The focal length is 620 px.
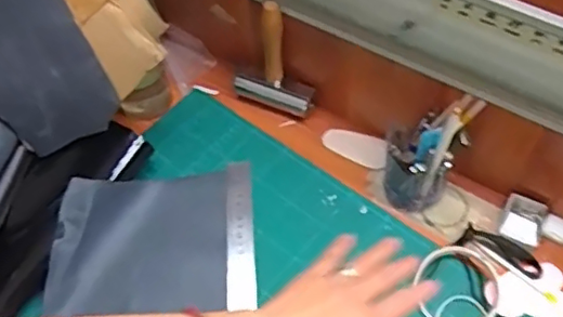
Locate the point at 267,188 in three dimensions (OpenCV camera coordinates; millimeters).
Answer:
(-16, 35, 736)

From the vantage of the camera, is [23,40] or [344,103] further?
[344,103]

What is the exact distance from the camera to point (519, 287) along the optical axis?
64.6 cm

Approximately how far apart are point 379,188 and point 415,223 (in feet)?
0.183

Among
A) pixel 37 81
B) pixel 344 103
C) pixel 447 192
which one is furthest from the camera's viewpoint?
pixel 344 103

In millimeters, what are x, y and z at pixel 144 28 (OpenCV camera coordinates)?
(-150, -142, 680)

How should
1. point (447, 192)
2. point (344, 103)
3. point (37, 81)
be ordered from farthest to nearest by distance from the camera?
point (344, 103), point (447, 192), point (37, 81)

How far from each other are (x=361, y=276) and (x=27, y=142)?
0.422 m

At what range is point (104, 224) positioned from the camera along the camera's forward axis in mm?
683

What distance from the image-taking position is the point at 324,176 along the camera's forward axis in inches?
29.17

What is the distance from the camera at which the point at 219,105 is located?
80.4 centimetres

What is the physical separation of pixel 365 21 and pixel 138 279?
39.1 centimetres

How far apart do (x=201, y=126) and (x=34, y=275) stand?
0.856 feet

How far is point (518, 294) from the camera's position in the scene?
64.2cm

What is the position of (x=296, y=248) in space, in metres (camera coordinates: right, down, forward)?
(0.017, 0.101, 0.709)

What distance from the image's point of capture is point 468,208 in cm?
69.9

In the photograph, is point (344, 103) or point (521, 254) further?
point (344, 103)

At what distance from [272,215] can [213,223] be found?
0.067 meters

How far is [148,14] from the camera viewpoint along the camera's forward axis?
2.211 feet

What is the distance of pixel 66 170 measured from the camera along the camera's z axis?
2.319 ft

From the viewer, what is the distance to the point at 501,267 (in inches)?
25.91

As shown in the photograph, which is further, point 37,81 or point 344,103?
point 344,103

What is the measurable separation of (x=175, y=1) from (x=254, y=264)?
1.183 feet
